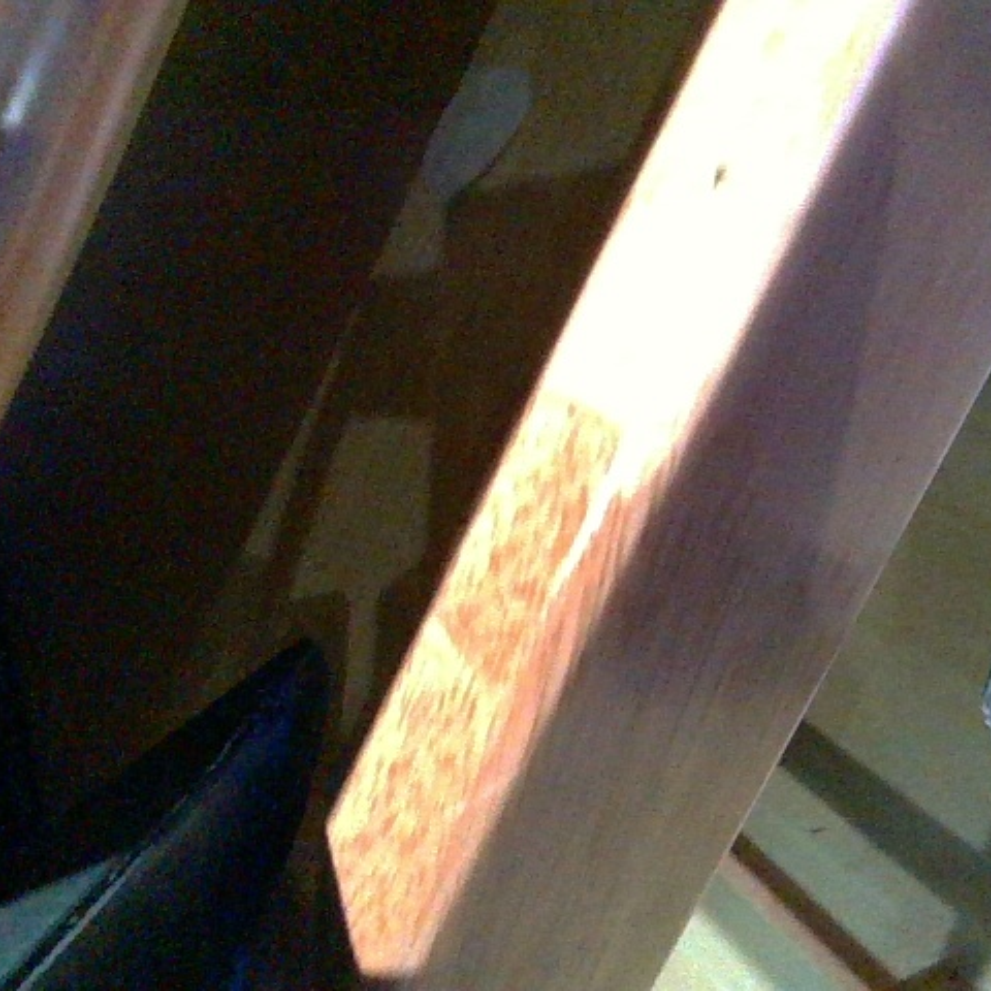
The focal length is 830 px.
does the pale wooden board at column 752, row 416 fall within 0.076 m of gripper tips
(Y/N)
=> Y.
